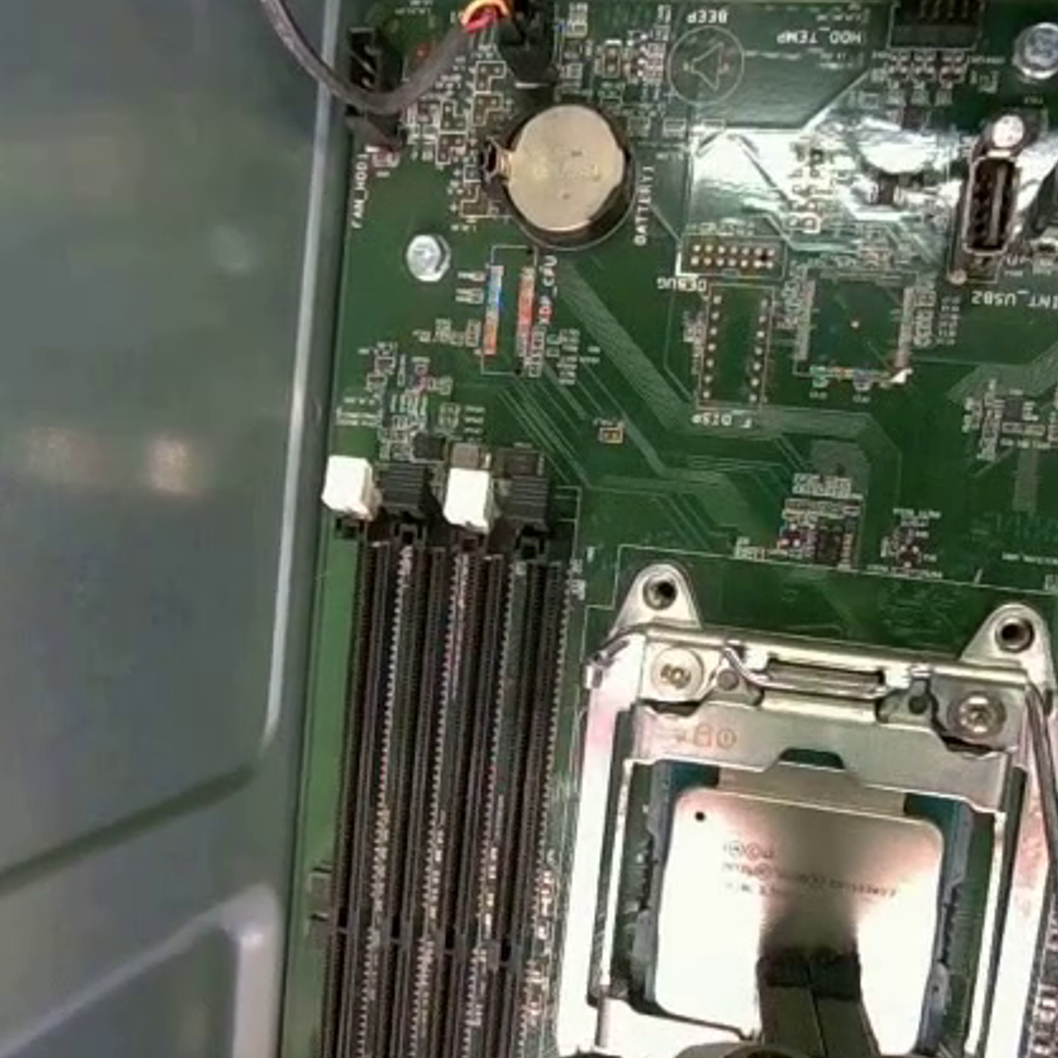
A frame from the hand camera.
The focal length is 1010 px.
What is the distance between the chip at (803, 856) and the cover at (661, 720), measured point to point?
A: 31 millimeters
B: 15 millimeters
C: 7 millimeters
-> A
